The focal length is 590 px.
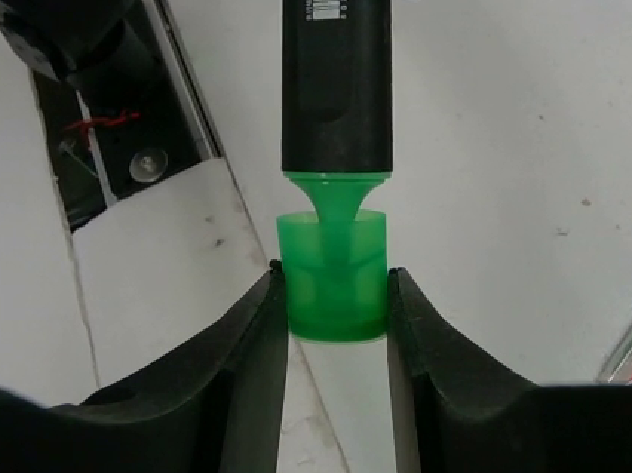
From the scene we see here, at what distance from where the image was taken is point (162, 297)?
412mm

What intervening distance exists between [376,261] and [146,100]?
1.259 feet

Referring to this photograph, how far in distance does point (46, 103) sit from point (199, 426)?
1.669ft

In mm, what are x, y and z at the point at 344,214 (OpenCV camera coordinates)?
(7, -5, 136)

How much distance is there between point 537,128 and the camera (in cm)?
39.4

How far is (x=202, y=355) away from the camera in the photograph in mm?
94

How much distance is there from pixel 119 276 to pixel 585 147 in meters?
0.335

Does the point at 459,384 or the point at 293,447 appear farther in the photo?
the point at 293,447

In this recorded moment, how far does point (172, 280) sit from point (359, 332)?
0.298 m

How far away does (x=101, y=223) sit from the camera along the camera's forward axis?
0.447 metres

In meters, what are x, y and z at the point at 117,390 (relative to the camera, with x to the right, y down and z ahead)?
(-0.026, 0.020, 0.081)

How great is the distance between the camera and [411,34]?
0.447 m

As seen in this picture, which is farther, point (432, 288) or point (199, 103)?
point (199, 103)

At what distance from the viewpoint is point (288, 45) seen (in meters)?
0.135

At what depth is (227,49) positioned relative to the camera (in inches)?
18.99

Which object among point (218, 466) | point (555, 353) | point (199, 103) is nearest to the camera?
point (218, 466)

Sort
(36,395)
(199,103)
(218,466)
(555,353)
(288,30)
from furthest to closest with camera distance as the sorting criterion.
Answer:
(199,103) → (36,395) → (555,353) → (288,30) → (218,466)

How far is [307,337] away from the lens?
0.137 meters

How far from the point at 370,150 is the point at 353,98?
12mm

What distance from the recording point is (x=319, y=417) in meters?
0.359

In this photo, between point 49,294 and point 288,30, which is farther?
point 49,294

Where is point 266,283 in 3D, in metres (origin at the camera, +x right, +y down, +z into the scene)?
(-0.011, 0.011, 0.133)

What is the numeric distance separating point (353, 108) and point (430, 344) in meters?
0.060
